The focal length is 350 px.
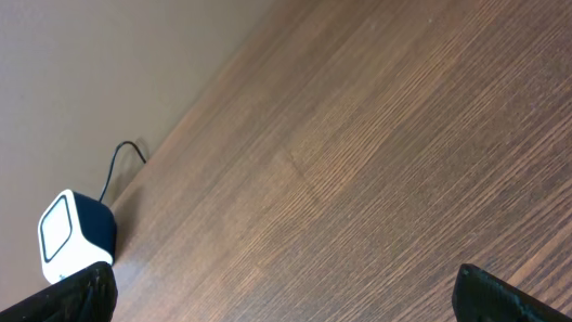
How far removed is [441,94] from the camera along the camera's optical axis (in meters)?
0.247

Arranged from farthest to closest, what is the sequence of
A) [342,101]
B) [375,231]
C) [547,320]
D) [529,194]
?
1. [342,101]
2. [375,231]
3. [529,194]
4. [547,320]

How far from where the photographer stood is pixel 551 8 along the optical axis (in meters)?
0.220

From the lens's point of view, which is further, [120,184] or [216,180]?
[120,184]

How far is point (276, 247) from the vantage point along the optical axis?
28.4cm

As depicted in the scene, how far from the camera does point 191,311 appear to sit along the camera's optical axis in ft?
1.046

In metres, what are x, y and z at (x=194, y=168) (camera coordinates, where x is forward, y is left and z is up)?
(0.457, 0.119, -0.010)

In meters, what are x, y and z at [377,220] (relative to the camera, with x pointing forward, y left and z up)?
(0.233, -0.060, -0.039)

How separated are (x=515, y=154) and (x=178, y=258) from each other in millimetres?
323

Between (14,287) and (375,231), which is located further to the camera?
(14,287)

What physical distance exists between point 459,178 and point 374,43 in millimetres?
170

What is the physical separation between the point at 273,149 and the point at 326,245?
0.135 metres

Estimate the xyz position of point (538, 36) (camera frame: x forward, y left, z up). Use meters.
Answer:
(0.216, -0.159, 0.078)

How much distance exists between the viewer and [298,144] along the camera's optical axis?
331mm

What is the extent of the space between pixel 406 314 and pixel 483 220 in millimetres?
65

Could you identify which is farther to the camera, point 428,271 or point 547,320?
point 428,271

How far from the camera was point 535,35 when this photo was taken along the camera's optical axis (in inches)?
8.60

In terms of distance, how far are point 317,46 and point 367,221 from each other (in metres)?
0.234

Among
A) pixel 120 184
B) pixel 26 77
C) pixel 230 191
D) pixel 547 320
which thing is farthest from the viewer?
pixel 120 184

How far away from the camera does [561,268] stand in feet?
0.513

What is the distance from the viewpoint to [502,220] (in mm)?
182

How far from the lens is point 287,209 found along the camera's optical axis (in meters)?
0.297

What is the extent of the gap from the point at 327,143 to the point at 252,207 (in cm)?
9.3
